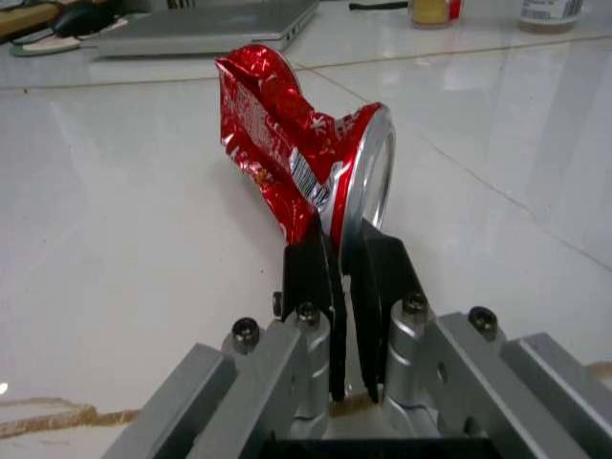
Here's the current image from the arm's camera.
- the flattened can at (300, 159) distance to camera: 136 mm
- the spot at (554, 393)-the spot at (271, 256) closer to camera: The spot at (554, 393)
- measured depth of the spot at (274, 424): 66 mm
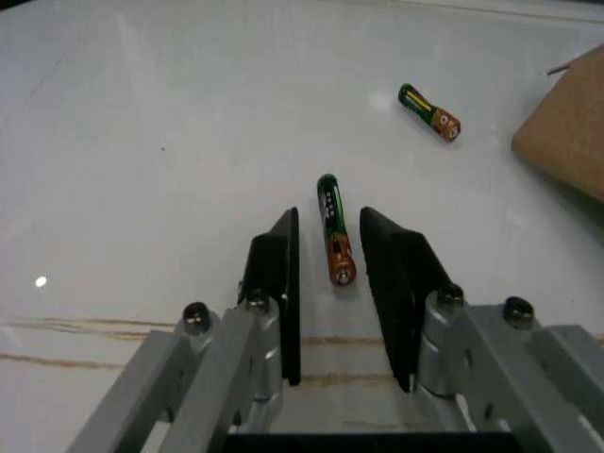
- the spot at (46, 155) distance to camera: 168 mm
- the spot at (14, 171)-the small battery at (332, 229) closer to camera: The small battery at (332, 229)
- measured depth of the spot at (443, 221): 138 mm
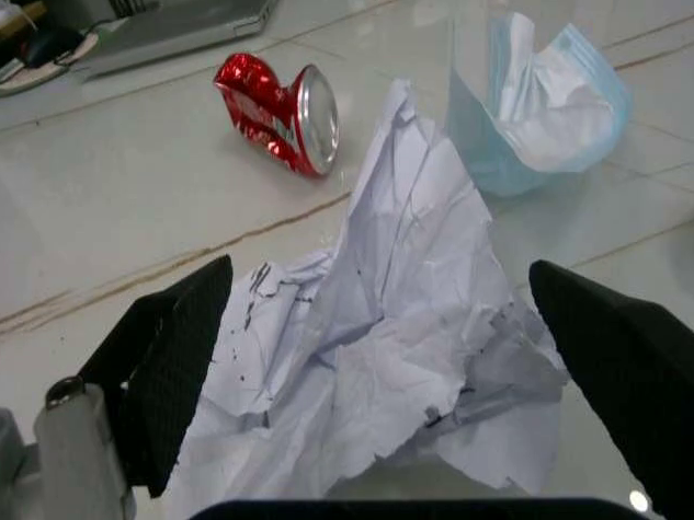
- the crushed red can at (279, 111) distance to camera: 250 mm
- the spot at (268, 254)-the crumpled white paper at (401, 358) closer to camera: The crumpled white paper at (401, 358)
- measured depth of the spot at (213, 488): 148 mm
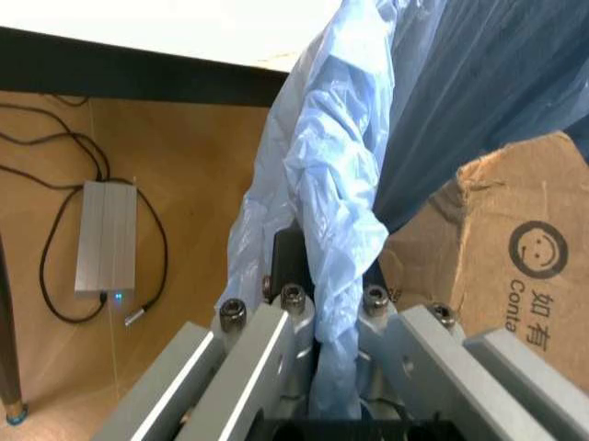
- the spot at (240, 172) distance to camera: 1149 mm
- the spot at (162, 202)-the spot at (108, 73) closer to camera: The spot at (108, 73)
- measured depth of the spot at (213, 123): 1175 mm
